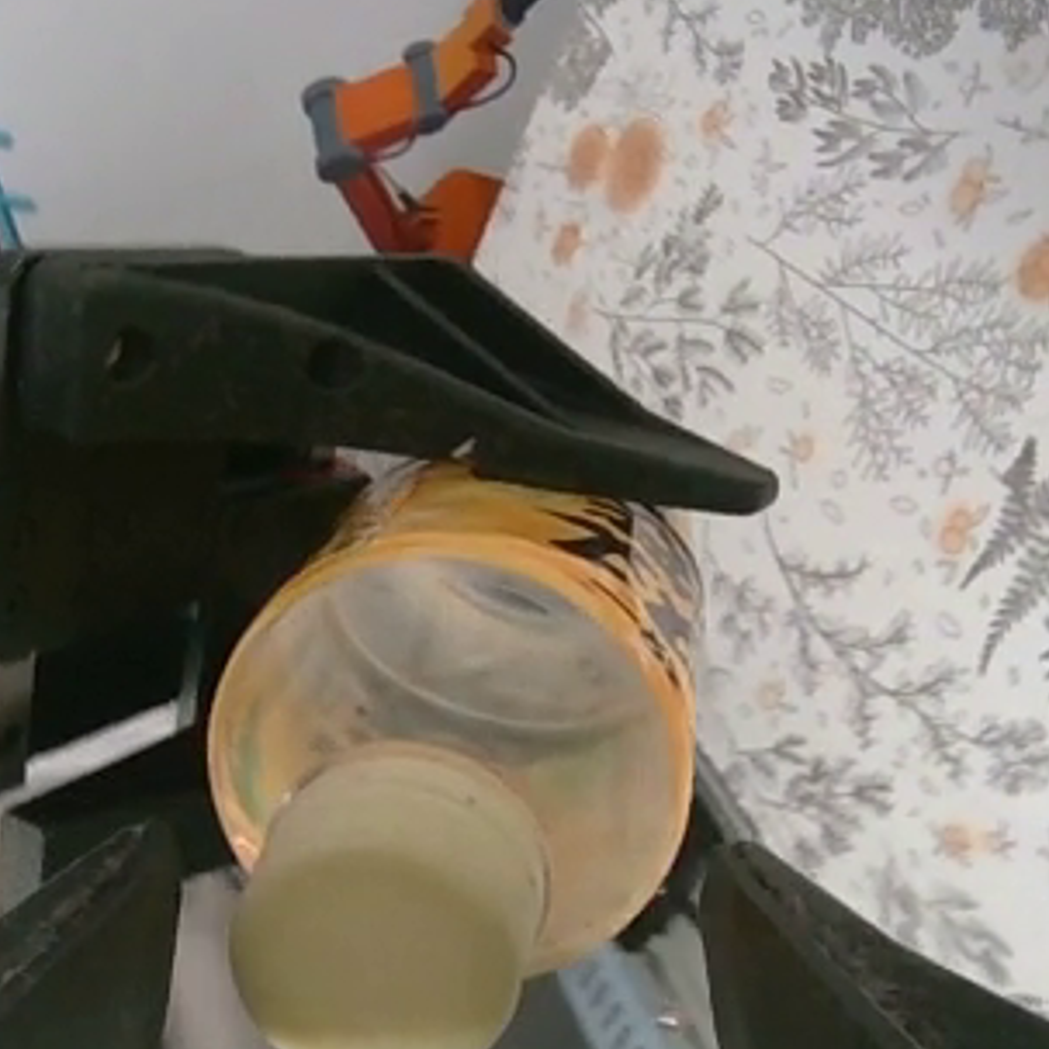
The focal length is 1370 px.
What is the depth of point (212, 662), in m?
0.249
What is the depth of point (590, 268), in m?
0.616
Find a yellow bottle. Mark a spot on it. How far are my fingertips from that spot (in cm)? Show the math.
Where the fingertips would meet: pixel (437, 862), depth ≈ 14.9 cm
Yellow bottle: pixel (472, 718), depth ≈ 17.0 cm
Ahead = object depth − fingertip depth = 17.0 − 14.9 = 2.1 cm
Right of the fingertips ≈ 0.4 cm
Down from the fingertips ≈ -1.5 cm
Distance = √(ahead² + right² + down²) = √(2.1² + 0.4² + (-1.5)²) = 2.6 cm
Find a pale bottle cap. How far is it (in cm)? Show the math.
Location: (389, 915)
Opposite edges: (257, 865), (524, 972)
Size in the image = √((524 − 257)² + (972 − 865)²) = 288 px
Real size ≈ 2.8 cm
Depth = focal length × real size / size in the image = 1370 × 2.8 / 288 = 13.3 cm
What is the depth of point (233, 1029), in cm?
93.8
